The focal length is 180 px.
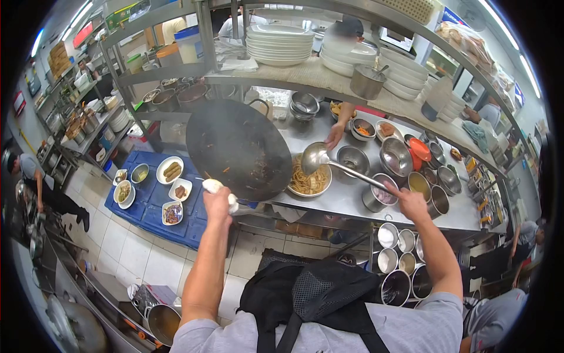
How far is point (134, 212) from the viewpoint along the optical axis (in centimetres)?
98.0

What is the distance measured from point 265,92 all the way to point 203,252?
3.702ft

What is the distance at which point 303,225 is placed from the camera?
3.554 ft

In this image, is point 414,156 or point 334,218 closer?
point 414,156

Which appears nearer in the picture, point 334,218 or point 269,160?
point 269,160

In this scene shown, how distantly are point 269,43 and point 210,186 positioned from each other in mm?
511

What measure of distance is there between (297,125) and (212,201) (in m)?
0.78

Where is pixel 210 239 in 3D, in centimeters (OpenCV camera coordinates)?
(-15.4, 13.8, 37.3)

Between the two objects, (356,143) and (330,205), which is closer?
(330,205)

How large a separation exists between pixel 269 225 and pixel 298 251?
0.37 meters

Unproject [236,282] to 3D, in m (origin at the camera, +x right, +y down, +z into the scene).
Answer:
(-0.354, 0.871, 1.312)

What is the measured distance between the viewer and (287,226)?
3.682ft

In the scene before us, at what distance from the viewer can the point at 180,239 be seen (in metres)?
1.00

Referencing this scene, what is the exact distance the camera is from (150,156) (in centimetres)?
130.9

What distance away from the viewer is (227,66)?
567 mm

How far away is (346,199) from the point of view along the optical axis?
0.79 m

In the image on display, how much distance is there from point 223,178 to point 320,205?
43.5 centimetres

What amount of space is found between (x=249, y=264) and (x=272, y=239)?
0.30 metres

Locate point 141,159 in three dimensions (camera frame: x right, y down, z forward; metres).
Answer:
(-1.234, -0.175, 1.278)

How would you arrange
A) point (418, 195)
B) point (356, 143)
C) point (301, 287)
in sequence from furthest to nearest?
point (356, 143)
point (418, 195)
point (301, 287)

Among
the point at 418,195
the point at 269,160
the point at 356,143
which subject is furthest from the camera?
the point at 356,143

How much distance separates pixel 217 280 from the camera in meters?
0.35

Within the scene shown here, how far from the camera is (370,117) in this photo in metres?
1.02
